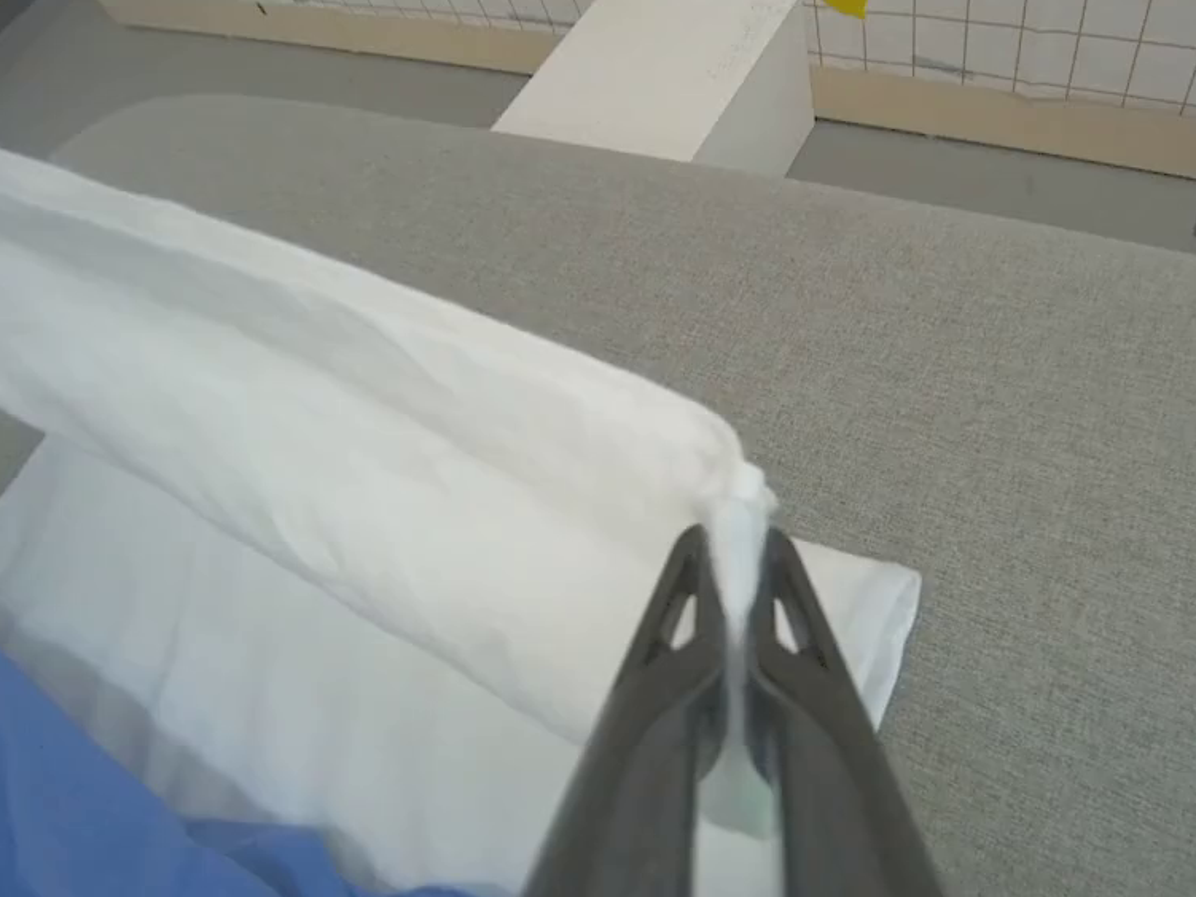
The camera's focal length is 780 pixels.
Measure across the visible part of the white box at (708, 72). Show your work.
Actual size ≈ 26.8 cm
Opposite edges: (556, 49), (809, 88)
Size in the image = √((809 − 556)² + (88 − 49)²) = 256 px
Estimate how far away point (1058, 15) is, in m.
0.67
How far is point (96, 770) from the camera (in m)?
0.21
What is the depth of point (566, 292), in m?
0.31
